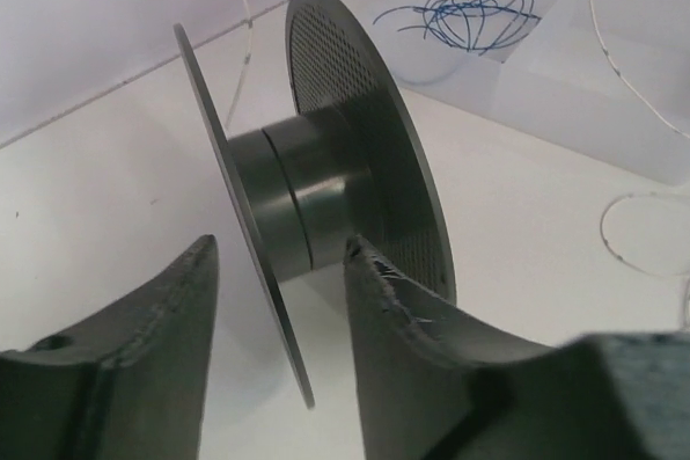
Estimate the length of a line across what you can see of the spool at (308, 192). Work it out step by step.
Actual span ≈ 6.9 cm
Edges: (239, 218), (423, 151)
Apparent span = √((423 − 239)² + (218 − 151)²) = 196 px
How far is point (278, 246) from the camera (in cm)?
21.4
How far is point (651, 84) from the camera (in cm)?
42.8
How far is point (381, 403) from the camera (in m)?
0.096
